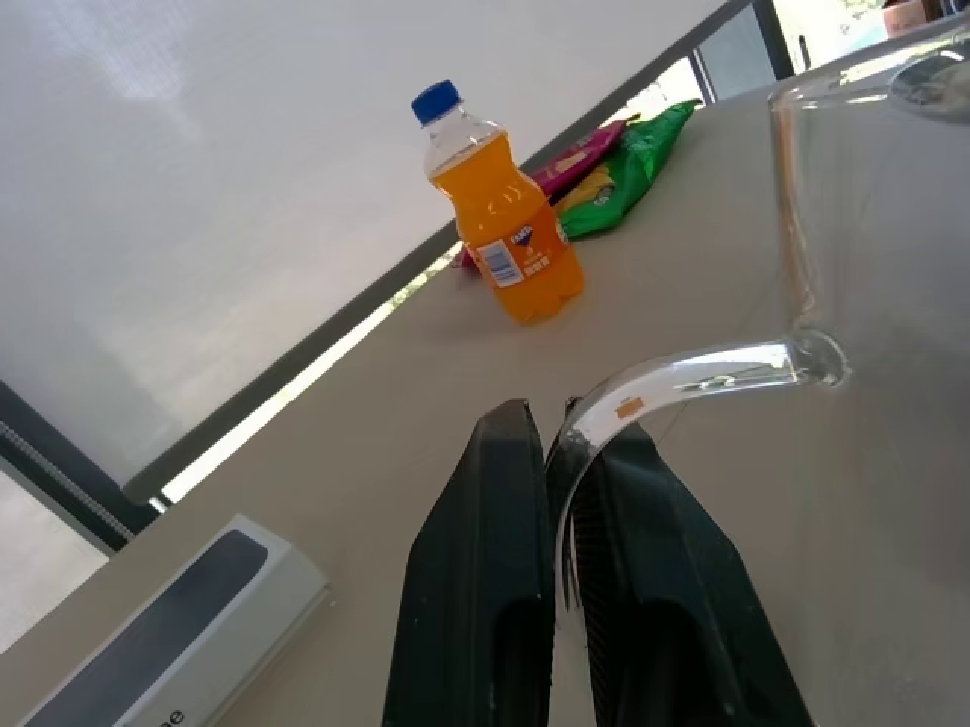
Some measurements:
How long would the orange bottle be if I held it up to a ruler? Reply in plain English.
The longest side of the orange bottle is approximately 15.7 centimetres.

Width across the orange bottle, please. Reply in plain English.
The width of the orange bottle is 5.3 centimetres.

